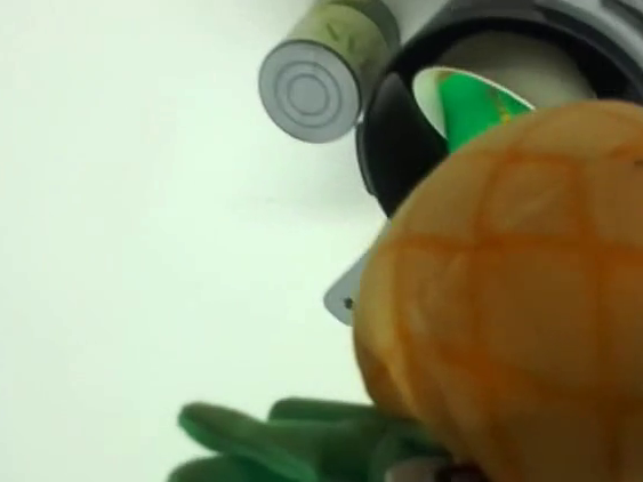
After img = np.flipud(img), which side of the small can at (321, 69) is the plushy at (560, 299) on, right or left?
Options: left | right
right
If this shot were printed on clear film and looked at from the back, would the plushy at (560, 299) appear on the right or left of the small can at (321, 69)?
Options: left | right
left
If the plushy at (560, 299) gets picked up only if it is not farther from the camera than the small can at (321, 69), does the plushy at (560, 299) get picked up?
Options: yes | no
yes
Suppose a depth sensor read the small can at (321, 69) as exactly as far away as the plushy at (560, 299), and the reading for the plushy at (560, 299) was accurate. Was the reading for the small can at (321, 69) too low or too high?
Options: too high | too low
too low
